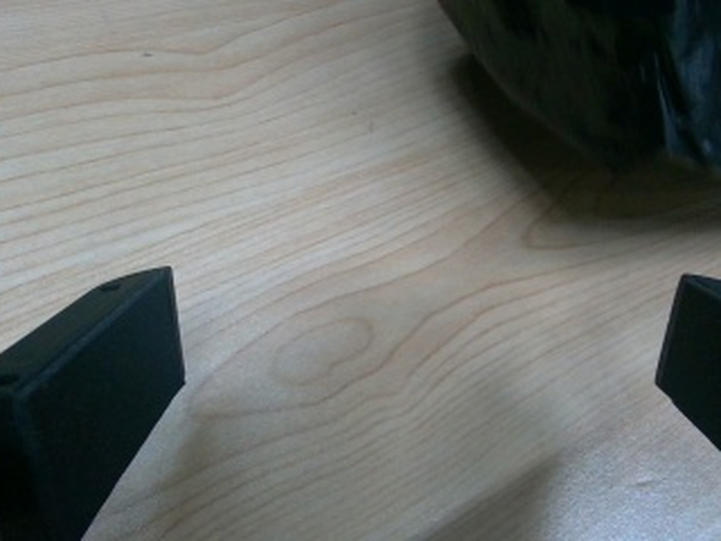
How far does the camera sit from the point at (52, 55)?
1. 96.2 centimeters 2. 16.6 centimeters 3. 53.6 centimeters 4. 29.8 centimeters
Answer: 2. 16.6 centimeters
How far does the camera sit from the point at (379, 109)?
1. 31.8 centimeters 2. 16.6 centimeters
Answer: 2. 16.6 centimeters
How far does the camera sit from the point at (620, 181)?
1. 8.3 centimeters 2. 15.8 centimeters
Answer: 2. 15.8 centimeters
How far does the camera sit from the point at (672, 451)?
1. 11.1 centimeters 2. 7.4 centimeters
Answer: 1. 11.1 centimeters
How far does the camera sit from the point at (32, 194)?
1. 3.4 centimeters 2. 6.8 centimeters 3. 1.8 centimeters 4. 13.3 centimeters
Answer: 4. 13.3 centimeters
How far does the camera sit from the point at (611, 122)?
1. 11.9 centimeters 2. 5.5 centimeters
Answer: 1. 11.9 centimeters
